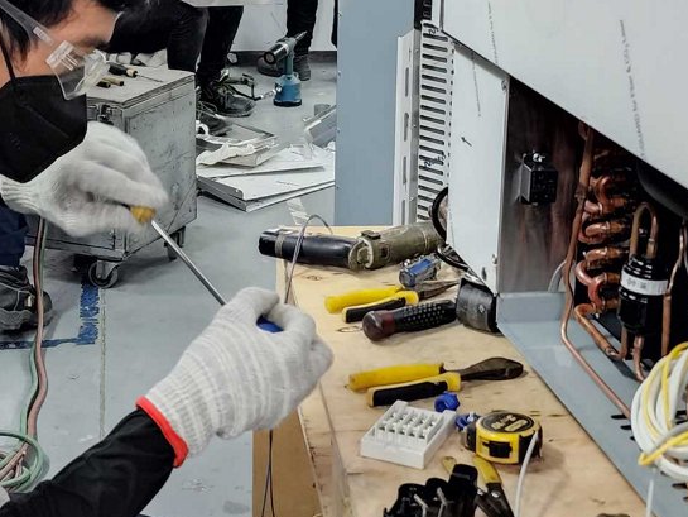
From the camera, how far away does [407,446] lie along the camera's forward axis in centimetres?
132

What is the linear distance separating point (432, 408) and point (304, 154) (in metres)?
3.52

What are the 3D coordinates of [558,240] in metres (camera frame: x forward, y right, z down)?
(1.57, 0.26, -0.02)

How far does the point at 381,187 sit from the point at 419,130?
1039 millimetres

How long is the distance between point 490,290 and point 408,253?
0.29 metres

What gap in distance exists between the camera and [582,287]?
153 cm

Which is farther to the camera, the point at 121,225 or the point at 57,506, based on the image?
the point at 121,225

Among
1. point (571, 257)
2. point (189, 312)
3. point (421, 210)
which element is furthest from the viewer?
point (189, 312)

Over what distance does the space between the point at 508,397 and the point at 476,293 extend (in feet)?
0.67

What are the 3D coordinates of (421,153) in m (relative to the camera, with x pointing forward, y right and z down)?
(2.01, 0.12, -0.17)

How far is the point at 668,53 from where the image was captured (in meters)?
1.03

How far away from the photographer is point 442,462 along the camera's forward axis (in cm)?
133

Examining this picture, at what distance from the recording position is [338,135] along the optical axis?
10.5 feet

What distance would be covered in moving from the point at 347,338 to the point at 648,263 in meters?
0.45

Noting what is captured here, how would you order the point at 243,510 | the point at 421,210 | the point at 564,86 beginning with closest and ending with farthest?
the point at 564,86, the point at 421,210, the point at 243,510

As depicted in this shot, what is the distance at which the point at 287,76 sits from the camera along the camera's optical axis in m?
5.71

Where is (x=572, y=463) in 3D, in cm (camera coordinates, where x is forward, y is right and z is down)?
(132, 24, 21)

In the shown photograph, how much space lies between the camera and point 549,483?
1286 mm

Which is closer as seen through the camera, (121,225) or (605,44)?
(605,44)

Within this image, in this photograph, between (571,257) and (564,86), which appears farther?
(571,257)

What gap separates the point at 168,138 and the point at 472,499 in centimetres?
264

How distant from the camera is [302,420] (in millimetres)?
1506

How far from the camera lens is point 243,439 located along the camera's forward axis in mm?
2811
